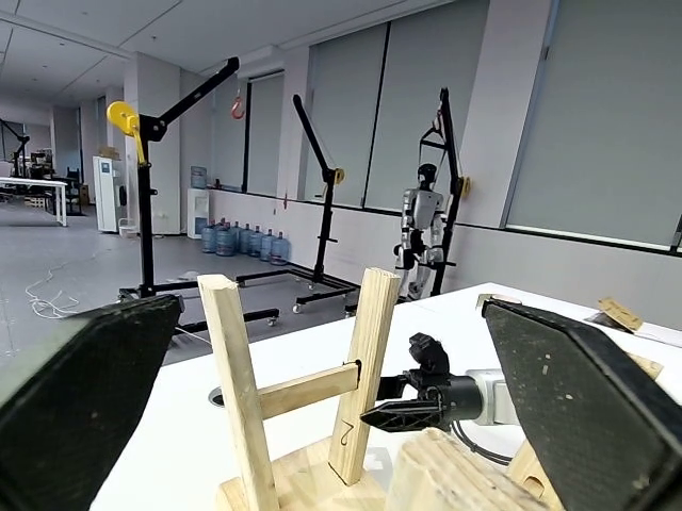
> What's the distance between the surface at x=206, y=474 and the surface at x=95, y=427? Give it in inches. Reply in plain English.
approx 13.9in
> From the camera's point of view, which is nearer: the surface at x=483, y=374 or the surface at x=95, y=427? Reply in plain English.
The closer one is the surface at x=95, y=427.
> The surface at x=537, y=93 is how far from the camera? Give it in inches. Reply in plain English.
Somewhere near 86.0in.
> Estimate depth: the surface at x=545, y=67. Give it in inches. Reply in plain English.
About 84.4in.
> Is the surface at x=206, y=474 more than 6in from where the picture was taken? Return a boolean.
True
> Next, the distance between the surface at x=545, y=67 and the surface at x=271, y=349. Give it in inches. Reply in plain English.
The distance is about 103.4in.
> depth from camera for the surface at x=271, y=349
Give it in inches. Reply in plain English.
24.5in or so.
